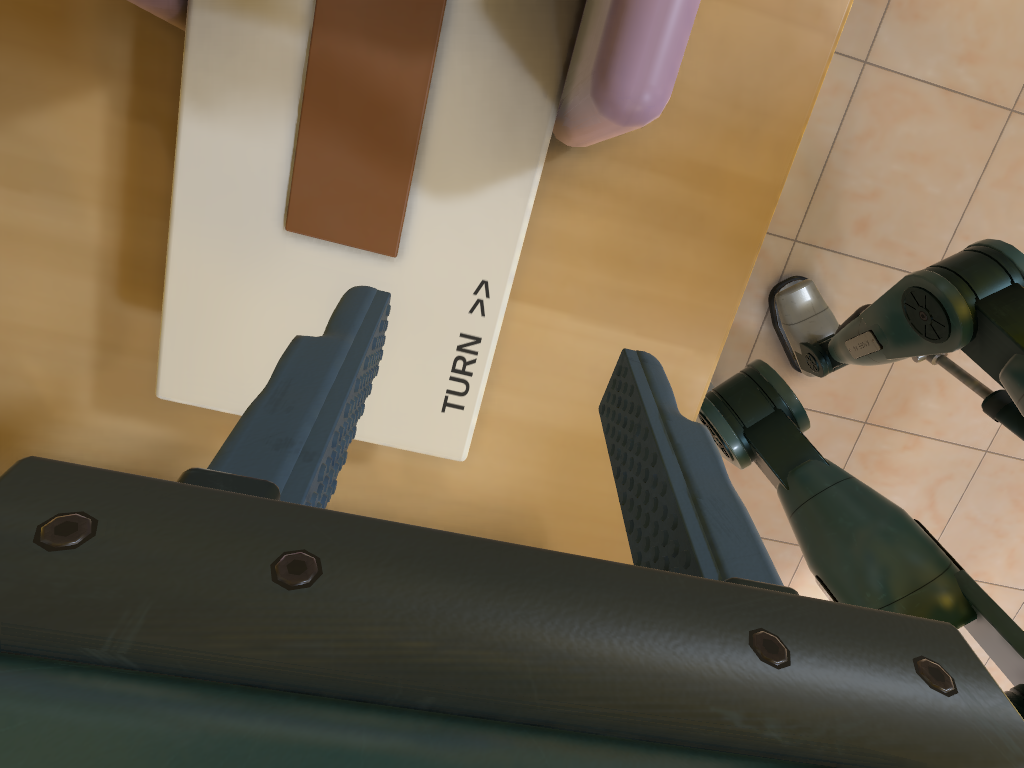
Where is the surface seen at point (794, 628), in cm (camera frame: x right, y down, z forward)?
(3.2, 2.8, 6.7)

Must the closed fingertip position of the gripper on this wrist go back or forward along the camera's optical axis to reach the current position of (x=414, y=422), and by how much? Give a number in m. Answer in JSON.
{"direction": "forward", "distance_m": 0.115}

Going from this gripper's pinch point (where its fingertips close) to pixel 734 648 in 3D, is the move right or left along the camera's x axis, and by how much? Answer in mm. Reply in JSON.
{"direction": "right", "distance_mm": 27}

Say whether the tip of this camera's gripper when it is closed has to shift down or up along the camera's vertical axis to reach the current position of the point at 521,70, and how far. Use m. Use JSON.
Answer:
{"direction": "up", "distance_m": 0.112}

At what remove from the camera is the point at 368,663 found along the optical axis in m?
0.051

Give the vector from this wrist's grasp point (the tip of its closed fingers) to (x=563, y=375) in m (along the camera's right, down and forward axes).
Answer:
(0.032, 0.003, 0.176)

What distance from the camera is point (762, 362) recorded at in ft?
2.303

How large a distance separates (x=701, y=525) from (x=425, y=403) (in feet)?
0.594

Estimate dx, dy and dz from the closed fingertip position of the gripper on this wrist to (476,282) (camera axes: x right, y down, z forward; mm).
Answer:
(-12, -35, 97)

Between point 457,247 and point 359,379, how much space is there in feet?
0.473

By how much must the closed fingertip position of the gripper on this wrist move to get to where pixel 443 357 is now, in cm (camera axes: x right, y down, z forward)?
(-2.7, -0.4, 10.7)

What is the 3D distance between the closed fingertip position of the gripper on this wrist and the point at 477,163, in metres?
0.115

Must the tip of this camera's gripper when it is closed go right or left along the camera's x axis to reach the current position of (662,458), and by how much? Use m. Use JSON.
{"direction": "right", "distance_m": 0.032}

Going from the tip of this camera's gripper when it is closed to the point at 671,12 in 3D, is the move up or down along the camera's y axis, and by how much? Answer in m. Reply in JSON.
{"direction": "up", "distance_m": 0.096}

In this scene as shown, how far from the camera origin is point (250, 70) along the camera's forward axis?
0.720 feet

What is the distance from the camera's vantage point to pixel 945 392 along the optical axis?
1239 millimetres

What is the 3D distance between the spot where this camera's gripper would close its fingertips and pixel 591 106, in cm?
9.0

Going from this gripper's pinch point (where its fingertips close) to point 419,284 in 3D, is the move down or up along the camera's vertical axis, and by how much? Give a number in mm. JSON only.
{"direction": "up", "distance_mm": 34}

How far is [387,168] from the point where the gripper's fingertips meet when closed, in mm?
118

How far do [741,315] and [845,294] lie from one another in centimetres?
20.8
